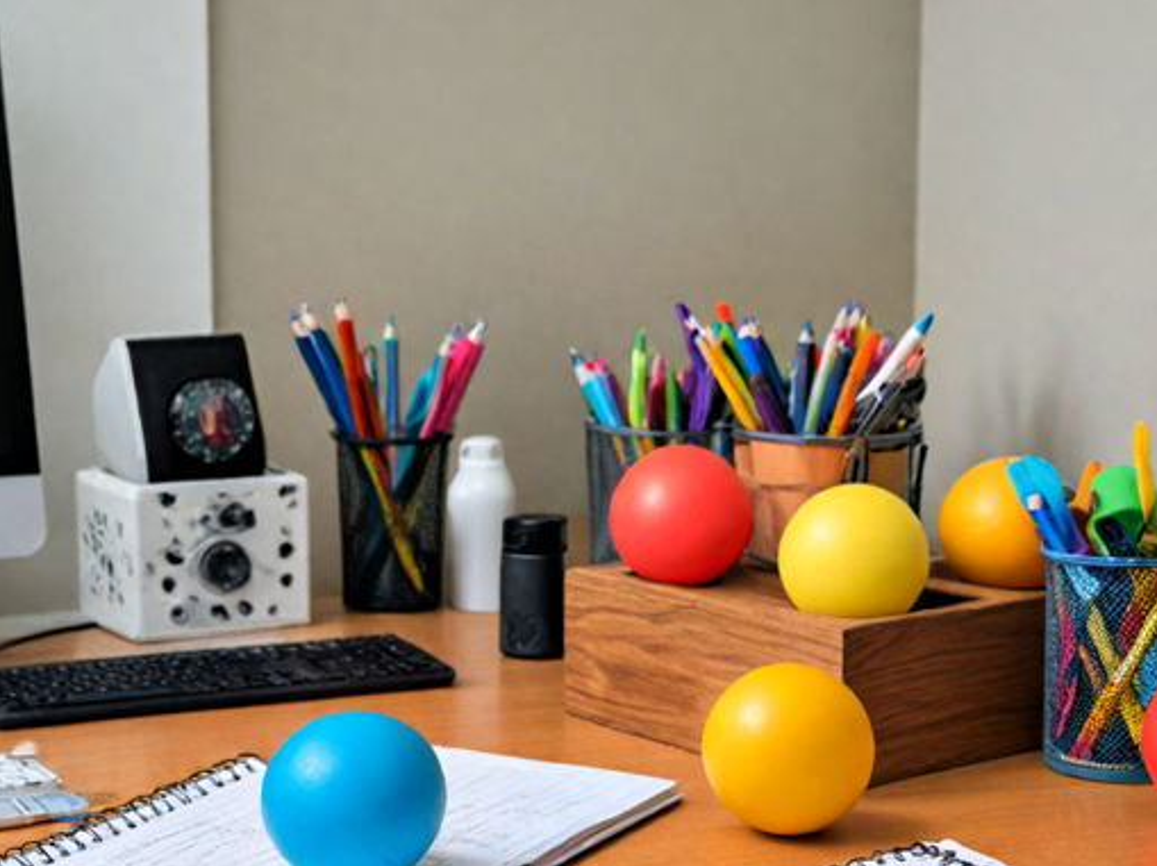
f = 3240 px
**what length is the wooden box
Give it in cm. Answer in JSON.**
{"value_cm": 19.1}

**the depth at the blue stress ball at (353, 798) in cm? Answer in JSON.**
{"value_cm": 107.7}

